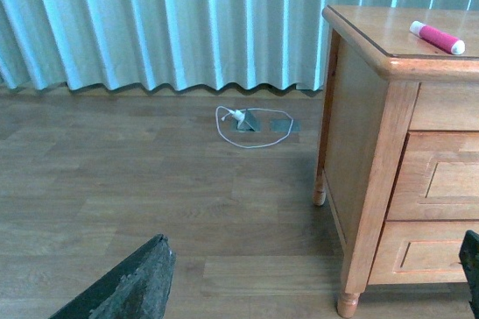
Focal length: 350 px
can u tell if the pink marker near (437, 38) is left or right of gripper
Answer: Should be right.
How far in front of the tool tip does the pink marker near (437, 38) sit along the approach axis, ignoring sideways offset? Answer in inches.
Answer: Around 15 inches to go.
